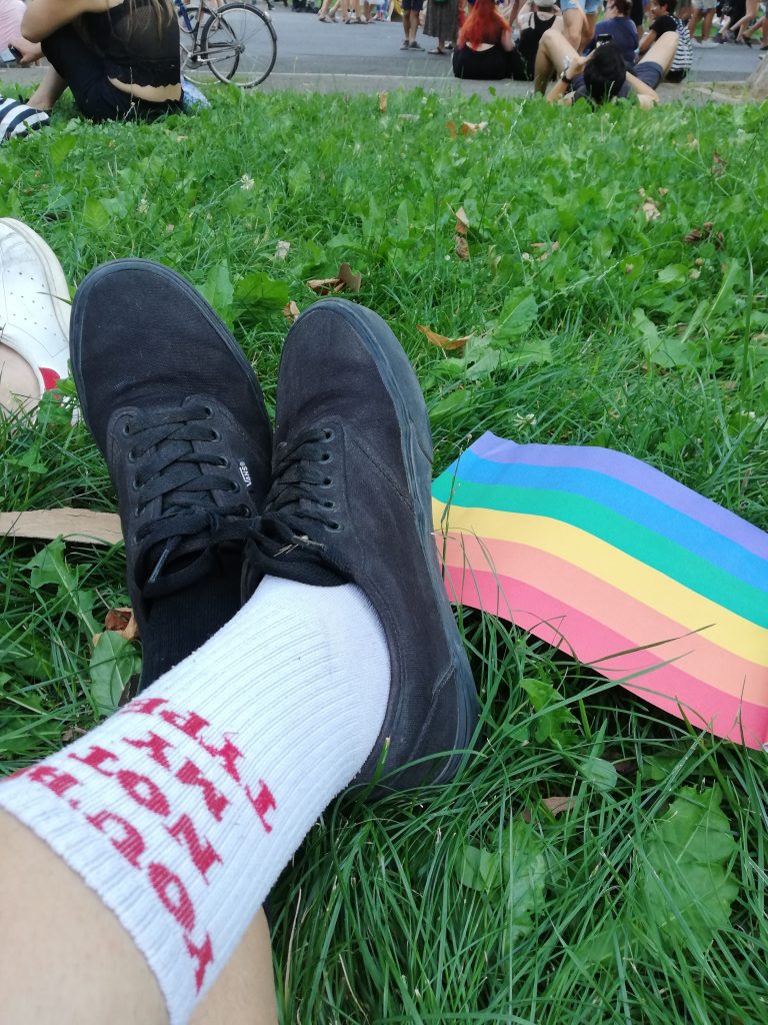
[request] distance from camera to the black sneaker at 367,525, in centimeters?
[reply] 51.4 cm from the camera.
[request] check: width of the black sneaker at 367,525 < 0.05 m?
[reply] no
